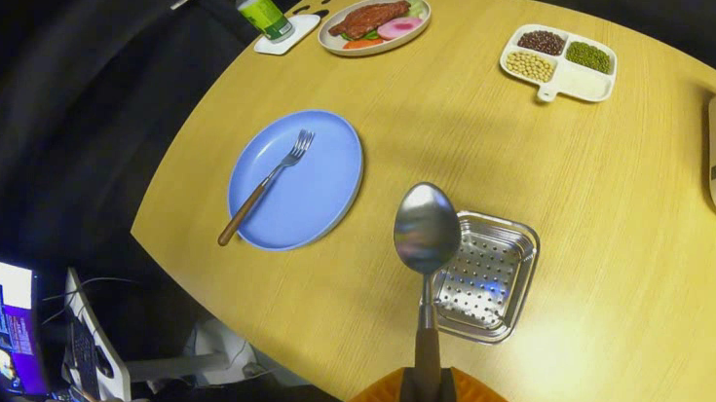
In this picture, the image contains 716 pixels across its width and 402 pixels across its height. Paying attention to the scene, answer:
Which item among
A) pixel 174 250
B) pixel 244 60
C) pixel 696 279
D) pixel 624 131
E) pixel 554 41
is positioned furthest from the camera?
pixel 244 60

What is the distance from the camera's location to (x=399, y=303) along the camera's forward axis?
310 millimetres

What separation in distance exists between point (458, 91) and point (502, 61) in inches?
3.13

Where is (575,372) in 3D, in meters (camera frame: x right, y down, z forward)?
(0.203, 0.187, 0.211)

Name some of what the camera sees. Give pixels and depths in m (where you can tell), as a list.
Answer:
- blue plate (316, 198): 0.387 m
- metal cutlery holder (488, 276): 0.271 m
- table (659, 323): 0.191 m
- fork (267, 186): 0.425 m
- spoon (426, 228)

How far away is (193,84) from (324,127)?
769 millimetres

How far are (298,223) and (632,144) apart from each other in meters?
0.421

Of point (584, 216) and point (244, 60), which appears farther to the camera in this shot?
point (244, 60)

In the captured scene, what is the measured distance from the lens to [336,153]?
399mm

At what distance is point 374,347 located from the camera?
30.5 centimetres

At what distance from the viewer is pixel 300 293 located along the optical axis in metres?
0.360

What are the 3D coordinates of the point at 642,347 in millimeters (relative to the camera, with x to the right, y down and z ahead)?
(278, 160, 190)

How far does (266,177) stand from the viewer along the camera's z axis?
16.12 inches

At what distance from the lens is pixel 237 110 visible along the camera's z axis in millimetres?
533

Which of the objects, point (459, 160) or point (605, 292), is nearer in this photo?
point (605, 292)

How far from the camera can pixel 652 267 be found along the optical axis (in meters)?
0.217

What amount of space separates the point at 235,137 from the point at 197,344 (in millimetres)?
1279

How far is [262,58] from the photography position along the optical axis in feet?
1.919
